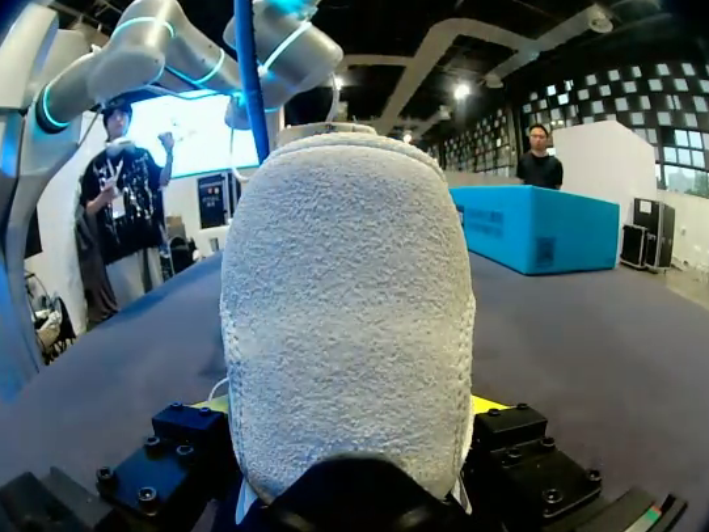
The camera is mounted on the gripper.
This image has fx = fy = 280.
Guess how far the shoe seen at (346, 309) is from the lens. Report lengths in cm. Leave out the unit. 6.3
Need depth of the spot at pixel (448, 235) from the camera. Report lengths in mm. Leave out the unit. 70
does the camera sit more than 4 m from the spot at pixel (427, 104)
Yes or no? Yes.
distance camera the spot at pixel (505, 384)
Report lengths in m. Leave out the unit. 0.151
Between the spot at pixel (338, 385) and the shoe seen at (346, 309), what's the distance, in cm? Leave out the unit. 1.8
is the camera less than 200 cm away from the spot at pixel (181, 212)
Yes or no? No.
